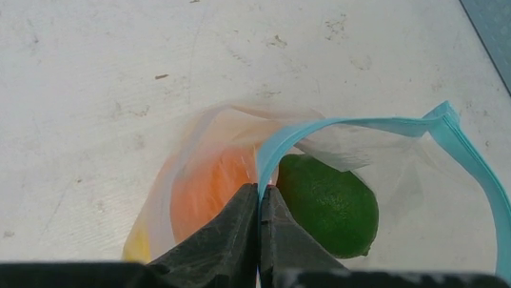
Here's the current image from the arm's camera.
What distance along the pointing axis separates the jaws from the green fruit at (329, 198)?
around 2.7 inches
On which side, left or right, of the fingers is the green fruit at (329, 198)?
right
